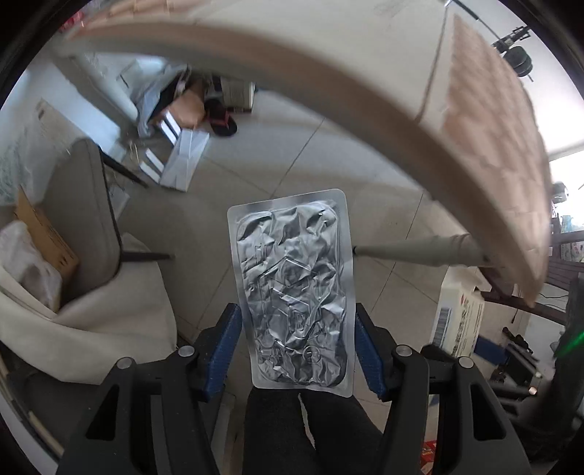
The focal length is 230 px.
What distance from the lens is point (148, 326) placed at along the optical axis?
0.517m

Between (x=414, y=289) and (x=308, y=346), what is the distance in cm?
97.0

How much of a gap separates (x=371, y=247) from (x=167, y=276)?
75.2 cm

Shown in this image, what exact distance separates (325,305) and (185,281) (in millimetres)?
791

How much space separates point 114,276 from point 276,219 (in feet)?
1.713

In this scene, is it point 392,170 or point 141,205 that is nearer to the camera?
point 141,205

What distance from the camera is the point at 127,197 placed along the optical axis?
0.742 m

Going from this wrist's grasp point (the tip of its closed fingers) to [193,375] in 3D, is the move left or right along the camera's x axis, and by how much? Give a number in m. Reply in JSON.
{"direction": "left", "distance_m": 0.035}

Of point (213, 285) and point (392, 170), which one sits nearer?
point (213, 285)

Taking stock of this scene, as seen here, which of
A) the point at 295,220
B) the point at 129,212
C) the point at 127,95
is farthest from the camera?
the point at 129,212

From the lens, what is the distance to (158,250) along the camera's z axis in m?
0.761

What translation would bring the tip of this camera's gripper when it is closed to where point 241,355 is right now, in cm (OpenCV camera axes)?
(-20.3, 38.5, 65.6)

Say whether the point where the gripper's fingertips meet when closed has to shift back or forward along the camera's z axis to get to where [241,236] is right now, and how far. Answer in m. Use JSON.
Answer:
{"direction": "back", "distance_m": 0.023}

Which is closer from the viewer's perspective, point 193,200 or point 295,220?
point 295,220

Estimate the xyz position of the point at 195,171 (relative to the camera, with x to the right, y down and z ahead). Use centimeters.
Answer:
(-38.5, -29.6, 79.5)

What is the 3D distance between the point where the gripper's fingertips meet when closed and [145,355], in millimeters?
491

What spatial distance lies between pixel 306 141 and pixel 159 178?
0.614 m

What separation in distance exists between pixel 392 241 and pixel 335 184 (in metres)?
0.340

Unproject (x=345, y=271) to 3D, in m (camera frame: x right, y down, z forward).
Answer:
(0.026, 0.012, 0.109)

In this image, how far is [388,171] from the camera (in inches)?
35.91

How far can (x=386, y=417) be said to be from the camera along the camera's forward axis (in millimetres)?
871

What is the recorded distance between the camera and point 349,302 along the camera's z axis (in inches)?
4.39

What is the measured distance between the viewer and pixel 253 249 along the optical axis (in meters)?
0.108

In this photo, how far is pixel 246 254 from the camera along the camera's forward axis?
10.9 cm

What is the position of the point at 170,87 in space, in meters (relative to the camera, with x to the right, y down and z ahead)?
(-0.463, -0.596, 0.593)

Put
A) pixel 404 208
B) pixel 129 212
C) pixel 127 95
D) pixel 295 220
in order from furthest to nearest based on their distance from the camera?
pixel 404 208, pixel 129 212, pixel 127 95, pixel 295 220

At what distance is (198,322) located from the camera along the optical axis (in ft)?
2.535
